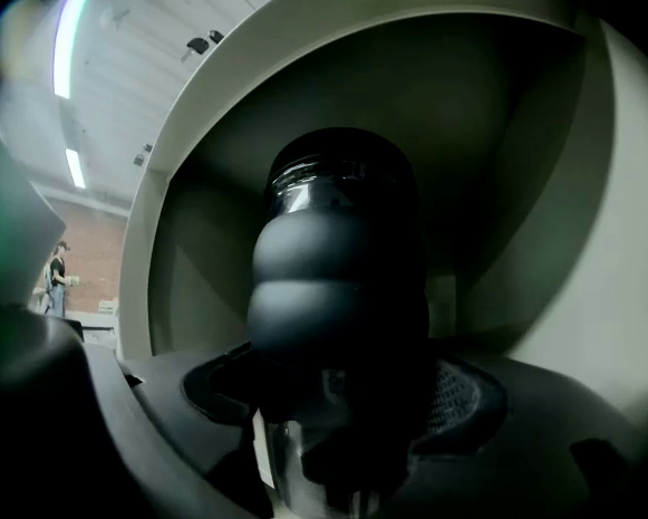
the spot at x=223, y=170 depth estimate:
11.0 cm
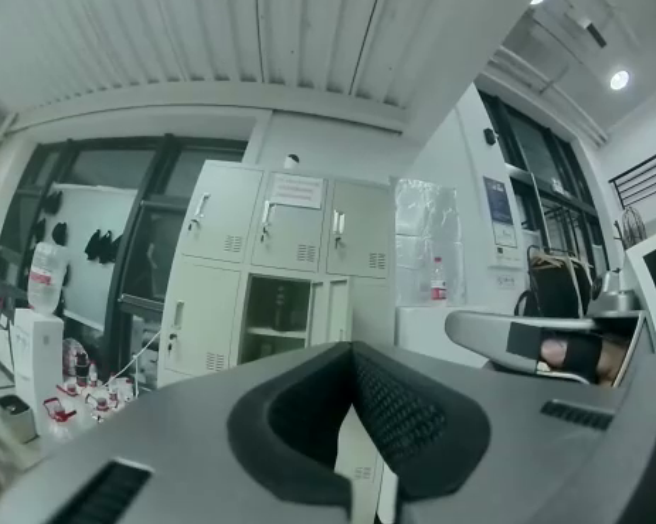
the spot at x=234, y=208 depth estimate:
88.2 cm
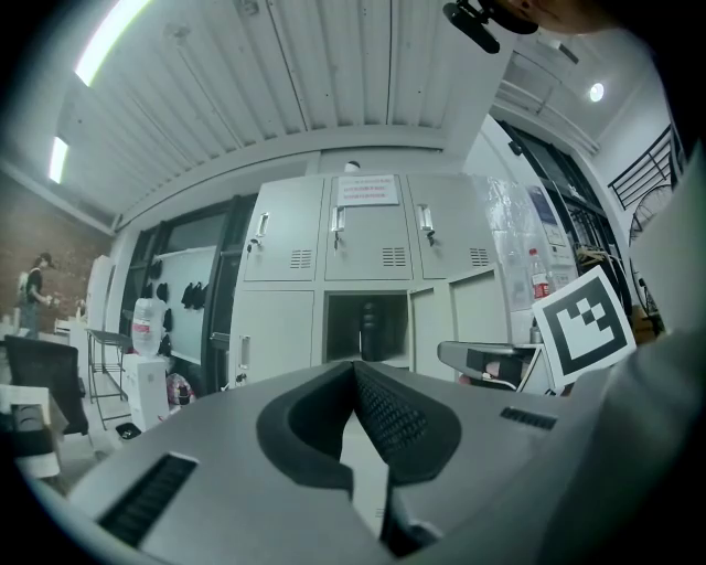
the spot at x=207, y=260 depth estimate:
154.3 cm
